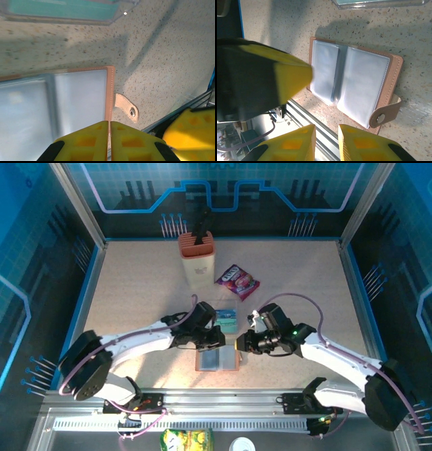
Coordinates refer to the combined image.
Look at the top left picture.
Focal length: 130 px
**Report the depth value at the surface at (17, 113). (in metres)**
It's 0.115 m away.

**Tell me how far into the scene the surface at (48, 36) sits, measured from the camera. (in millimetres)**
122 mm.

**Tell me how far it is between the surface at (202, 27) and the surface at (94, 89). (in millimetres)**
Around 318 mm.

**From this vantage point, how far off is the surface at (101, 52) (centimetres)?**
Looks like 16.3 cm.

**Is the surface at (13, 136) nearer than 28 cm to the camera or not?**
yes

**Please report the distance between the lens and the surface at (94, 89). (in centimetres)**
15.9 cm.

